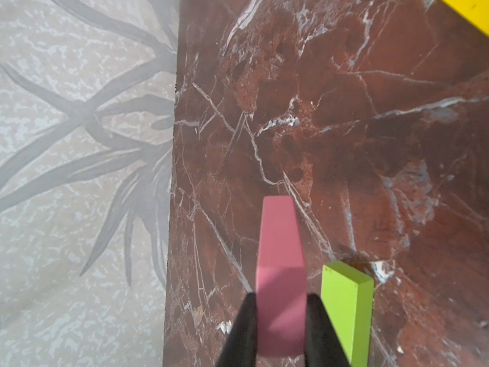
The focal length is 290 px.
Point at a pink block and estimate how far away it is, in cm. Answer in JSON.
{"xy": [282, 266], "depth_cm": 8.4}
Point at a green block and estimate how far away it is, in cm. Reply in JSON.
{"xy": [347, 287], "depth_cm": 14.5}
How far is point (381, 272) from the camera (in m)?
0.144
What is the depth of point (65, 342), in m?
0.419
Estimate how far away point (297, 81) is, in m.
0.205
